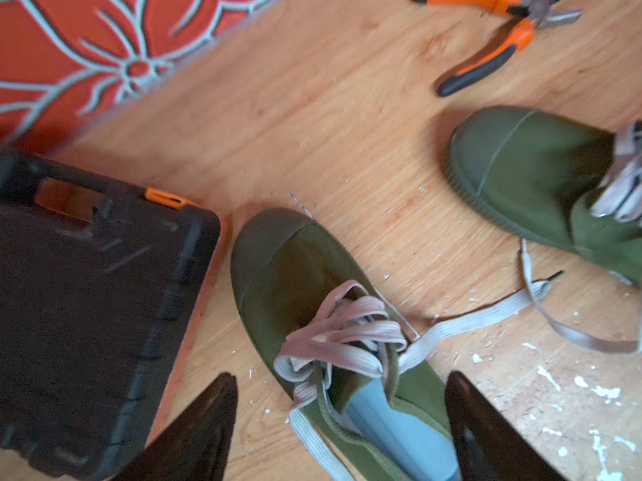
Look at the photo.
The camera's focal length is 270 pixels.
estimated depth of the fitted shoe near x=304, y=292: 20 centimeters.
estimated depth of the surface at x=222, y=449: 9 centimeters.
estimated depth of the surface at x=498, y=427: 7 centimeters.
